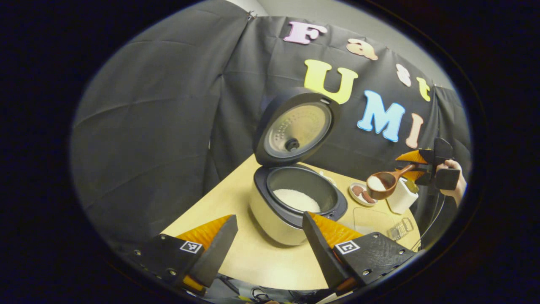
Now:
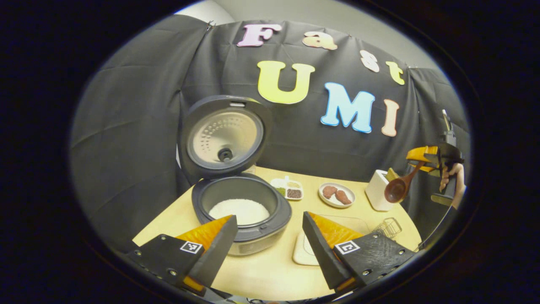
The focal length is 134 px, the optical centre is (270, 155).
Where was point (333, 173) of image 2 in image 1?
[359, 175]
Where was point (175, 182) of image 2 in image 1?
[203, 167]
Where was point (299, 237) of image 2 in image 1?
hidden
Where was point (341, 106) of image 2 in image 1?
[376, 113]
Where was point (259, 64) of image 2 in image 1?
[306, 62]
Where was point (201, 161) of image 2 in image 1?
[270, 149]
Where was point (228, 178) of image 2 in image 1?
[288, 168]
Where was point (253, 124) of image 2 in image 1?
[324, 120]
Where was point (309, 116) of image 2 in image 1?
[348, 119]
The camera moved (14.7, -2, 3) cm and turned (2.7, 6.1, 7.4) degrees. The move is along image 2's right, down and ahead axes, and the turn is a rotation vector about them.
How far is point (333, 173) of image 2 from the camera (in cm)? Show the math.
In image 1: (359, 175)
Lens distortion: too large to triangulate
Depth by eye: about 86.4 cm
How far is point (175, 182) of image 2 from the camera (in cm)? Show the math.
In image 1: (203, 167)
Lens distortion: too large to triangulate
Depth by eye: about 78.2 cm
